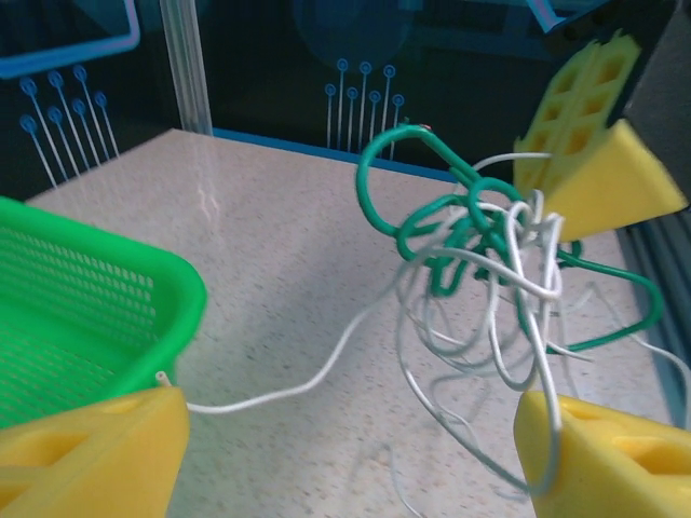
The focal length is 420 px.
Input: Robot self-check: advance 30 cm in gripper direction; still short of the green basket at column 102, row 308?
Output: No.
Input: For alignment with the green basket, would you move the gripper left or right?
Output: left
